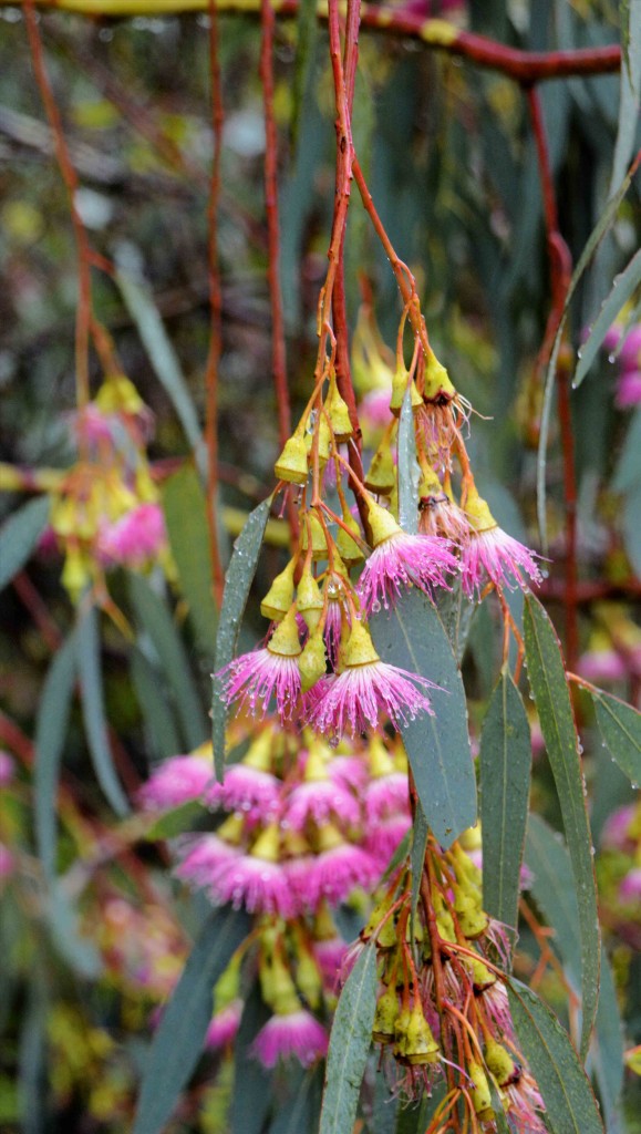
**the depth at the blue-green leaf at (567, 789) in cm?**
Approximately 43.5 centimeters.

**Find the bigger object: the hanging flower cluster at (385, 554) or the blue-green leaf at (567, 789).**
The blue-green leaf is bigger.

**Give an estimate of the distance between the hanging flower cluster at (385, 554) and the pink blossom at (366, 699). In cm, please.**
Close to 3.2 centimeters.

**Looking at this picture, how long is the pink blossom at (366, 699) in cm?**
Somewhere around 2.9 centimeters.

